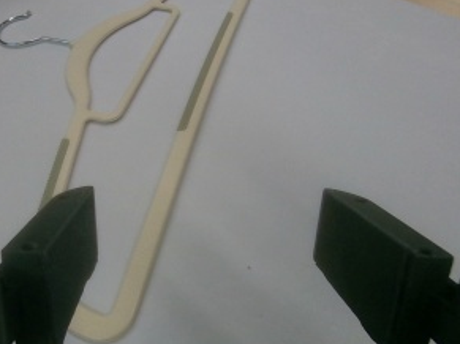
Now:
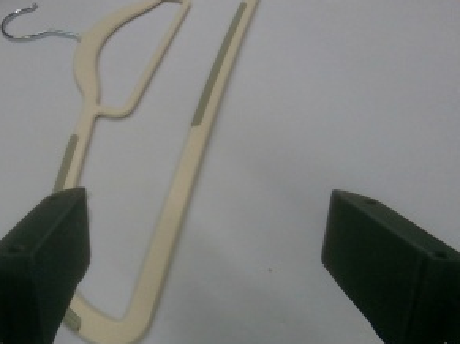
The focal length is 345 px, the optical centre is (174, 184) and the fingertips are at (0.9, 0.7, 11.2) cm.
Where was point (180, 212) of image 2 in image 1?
[165, 213]
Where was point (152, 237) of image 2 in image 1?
[138, 236]
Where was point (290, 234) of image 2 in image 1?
[277, 233]
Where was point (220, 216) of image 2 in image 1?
[206, 216]
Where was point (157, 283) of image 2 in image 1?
[142, 279]
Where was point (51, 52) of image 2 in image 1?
[44, 59]
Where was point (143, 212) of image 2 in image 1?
[130, 213]
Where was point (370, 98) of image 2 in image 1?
[357, 103]
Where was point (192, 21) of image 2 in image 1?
[180, 29]
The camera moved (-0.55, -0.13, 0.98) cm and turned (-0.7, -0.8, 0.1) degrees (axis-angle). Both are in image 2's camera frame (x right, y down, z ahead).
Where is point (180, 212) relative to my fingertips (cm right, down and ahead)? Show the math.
In image 1: (165, 213)
Lens distortion: small
Corrected for the turn = (165, 213) rotated by (0.7, 0.8, -0.1) degrees = (170, 209)
Parallax in x = 170 - 180 = -10 px
Pixels from centre = 170 - 174 = -4 px
Depth = (focal length × move right - pixels from centre × move ahead) / parallax = (345 × (-0.55) - (-4) × 0.98) / (-10) = (-189.75 - (-3.92)) / (-10) = -185.83 / (-10) = 18.6 cm
Right of the camera = (x - centre x) × depth / focal length = (180 - 174) × 18.6 / 345 = 0.3 cm
Down from the camera = (y - centre y) × depth / focal length = (212 - 184) × 18.6 / 345 = 1.5 cm
Offset = (right, down, depth) - fingertips = (0.3, 1.5, 18.6) - (0.9, 0.7, 11.2) = (-0.6, 0.8, 7.4) cm
Between the fingers? no
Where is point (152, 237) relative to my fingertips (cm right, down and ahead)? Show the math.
In image 1: (138, 236)
Lens distortion: small
Corrected for the turn = (138, 236) rotated by (0.7, 0.8, -0.1) degrees = (143, 232)
Parallax in x = 143 - 152 = -9 px, too small to triangulate
Depth ≈ 18.5 cm
Right of the camera = (x - centre x) × depth / focal length = (152 - 174) × 18.5 / 345 = -1.2 cm
Down from the camera = (y - centre y) × depth / focal length = (237 - 184) × 18.5 / 345 = 2.8 cm
Offset = (right, down, depth) - fingertips = (-1.2, 2.8, 18.5) - (0.9, 0.7, 11.2) = (-2.1, 2.1, 7.3) cm
Between the fingers? no
